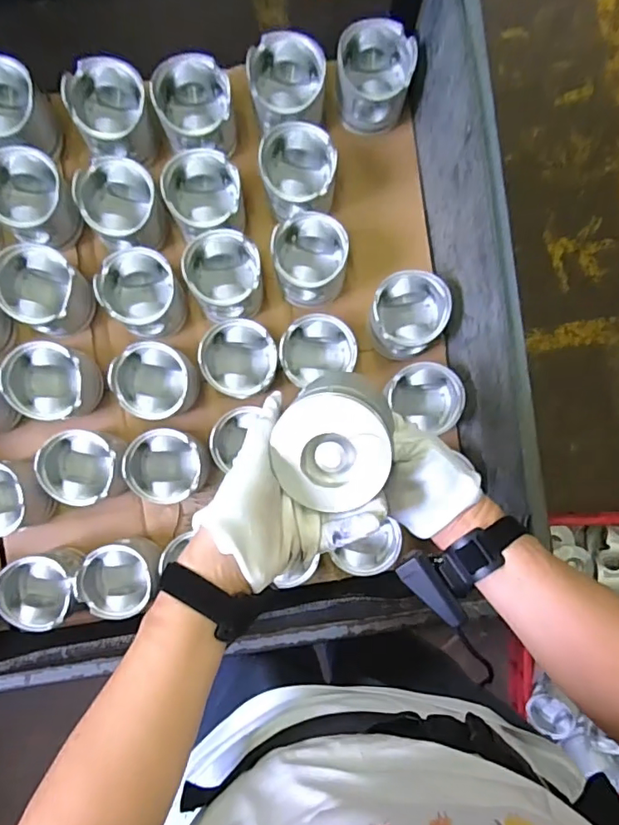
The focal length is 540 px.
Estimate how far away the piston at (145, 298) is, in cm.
68.3
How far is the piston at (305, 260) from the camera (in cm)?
69.9
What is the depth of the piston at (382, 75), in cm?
69.0
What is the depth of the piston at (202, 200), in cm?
69.1
